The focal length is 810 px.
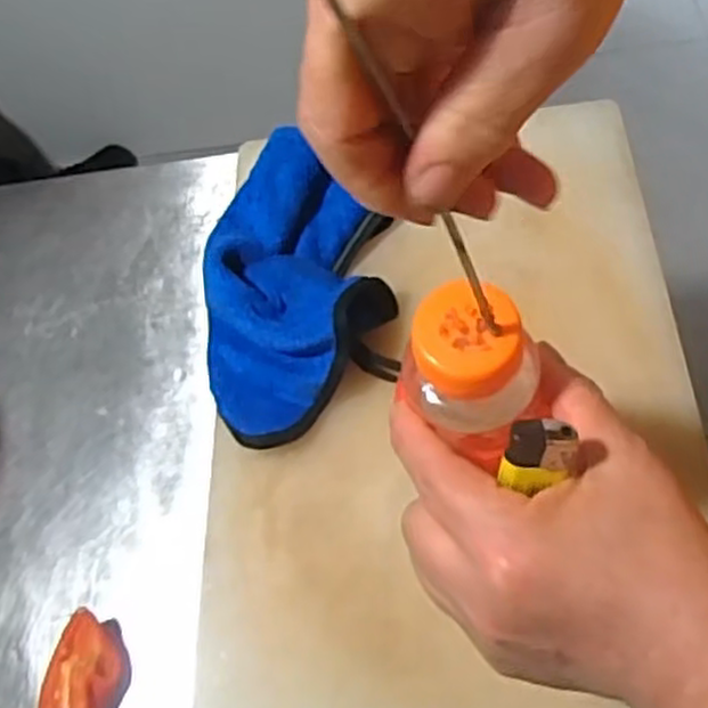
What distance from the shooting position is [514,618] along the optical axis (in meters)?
0.276

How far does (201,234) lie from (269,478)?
197 millimetres

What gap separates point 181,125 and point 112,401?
121.1 cm

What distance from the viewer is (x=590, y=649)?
0.274 meters

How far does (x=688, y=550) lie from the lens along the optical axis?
267mm

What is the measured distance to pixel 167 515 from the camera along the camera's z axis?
50.3 centimetres

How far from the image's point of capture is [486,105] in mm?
182

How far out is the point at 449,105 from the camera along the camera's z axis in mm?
186

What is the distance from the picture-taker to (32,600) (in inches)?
19.95

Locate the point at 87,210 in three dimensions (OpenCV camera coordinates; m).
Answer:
(-0.198, -0.115, 0.621)

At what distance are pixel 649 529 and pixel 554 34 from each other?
0.554ft

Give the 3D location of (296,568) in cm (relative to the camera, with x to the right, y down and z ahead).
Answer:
(-2.7, 10.7, 46.7)

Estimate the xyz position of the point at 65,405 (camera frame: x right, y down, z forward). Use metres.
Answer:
(-0.181, 0.025, 0.556)

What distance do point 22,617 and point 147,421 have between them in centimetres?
12.0

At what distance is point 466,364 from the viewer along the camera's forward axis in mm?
281

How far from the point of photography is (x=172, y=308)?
0.569 m
